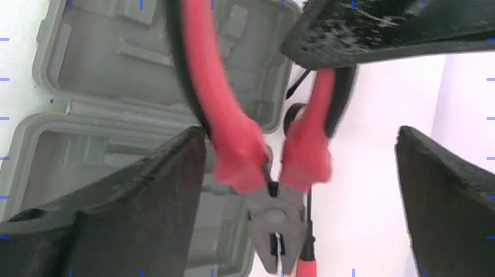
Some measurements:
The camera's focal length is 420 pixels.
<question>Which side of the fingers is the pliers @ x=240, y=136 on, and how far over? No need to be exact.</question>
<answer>left: 21 millimeters</answer>
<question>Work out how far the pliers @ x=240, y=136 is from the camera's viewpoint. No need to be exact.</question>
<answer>approx. 143 millimeters</answer>
